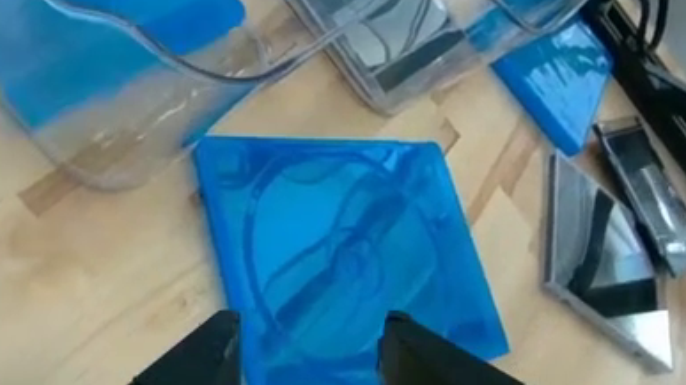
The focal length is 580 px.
true distance the spot at pixel x=325, y=171 to the spot at pixel x=639, y=22 (cm): 51.0
depth reading for the spot at pixel x=456, y=290 (cm): 35.0
distance camera to the spot at pixel x=639, y=22 (cm): 67.7
camera-to-spot at pixel x=162, y=268 distance (cm): 24.0
3D distance between the spot at pixel x=389, y=281 and the spot at pixel x=162, y=268 (cm): 13.1
the spot at pixel x=389, y=281 distance from viewpoint (cm): 31.9
the spot at pixel x=254, y=199 compared to the spot at pixel x=506, y=348, nearer: spot at pixel x=254, y=199
the spot at pixel x=325, y=171 z-depth (cm): 32.0
